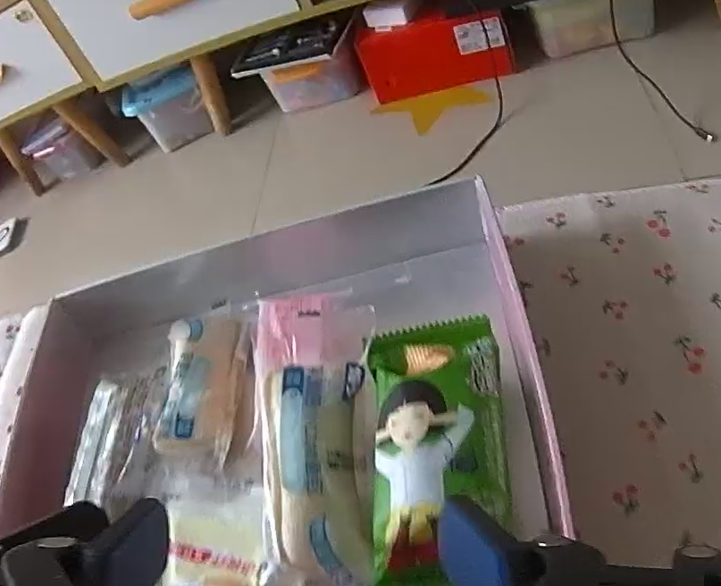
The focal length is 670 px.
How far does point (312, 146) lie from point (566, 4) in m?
0.458

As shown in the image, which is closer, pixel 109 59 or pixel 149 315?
pixel 149 315

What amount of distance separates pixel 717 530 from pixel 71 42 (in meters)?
1.077

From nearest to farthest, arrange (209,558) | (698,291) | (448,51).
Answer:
(209,558) < (698,291) < (448,51)

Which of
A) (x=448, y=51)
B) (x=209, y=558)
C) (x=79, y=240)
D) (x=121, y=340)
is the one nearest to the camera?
(x=209, y=558)

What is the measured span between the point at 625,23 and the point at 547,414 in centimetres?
91.4

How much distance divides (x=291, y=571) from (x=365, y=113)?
90.3 centimetres

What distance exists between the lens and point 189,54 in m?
0.987

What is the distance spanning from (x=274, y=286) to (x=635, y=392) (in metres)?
0.196

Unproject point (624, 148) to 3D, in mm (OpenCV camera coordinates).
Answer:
(351, -195, 823)

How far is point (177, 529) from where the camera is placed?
0.272m

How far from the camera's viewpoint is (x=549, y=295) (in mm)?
317

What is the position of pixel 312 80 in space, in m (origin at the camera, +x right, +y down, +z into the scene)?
(-0.074, -0.346, 1.046)

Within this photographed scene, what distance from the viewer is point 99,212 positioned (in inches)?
44.84

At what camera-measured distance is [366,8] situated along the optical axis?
3.151 feet

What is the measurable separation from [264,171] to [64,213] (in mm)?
434

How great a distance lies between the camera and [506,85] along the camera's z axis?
976 millimetres

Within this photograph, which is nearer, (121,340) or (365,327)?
(365,327)

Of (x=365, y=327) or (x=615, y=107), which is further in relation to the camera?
(x=615, y=107)

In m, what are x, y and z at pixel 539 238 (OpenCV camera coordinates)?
(0.094, -0.030, 0.343)

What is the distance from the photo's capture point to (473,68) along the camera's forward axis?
3.219 ft

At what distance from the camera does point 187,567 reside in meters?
0.259

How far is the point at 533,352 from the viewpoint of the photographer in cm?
24.6
